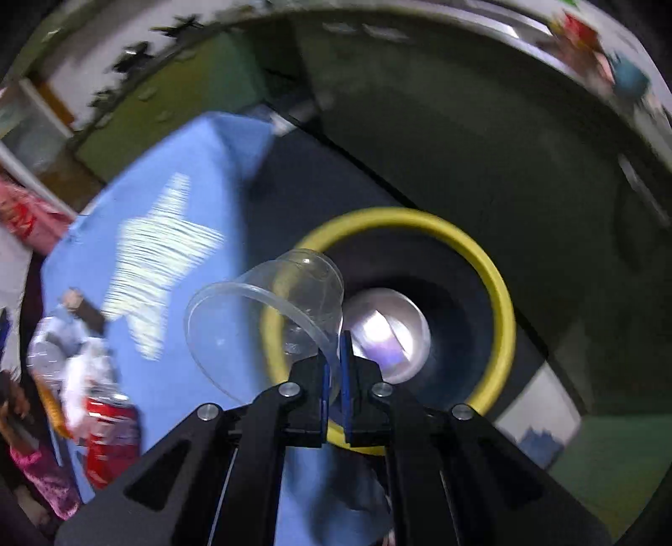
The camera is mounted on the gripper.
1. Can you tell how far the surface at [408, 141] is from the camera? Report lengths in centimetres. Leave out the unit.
70.5
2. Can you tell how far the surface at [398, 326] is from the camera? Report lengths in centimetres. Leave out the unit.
36.7
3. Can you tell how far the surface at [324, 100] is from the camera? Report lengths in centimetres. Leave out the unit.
93.1
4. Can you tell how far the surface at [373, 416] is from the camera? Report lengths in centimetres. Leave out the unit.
7.1
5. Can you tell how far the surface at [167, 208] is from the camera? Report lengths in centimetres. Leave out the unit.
27.5
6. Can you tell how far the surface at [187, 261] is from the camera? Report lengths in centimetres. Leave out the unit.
23.4
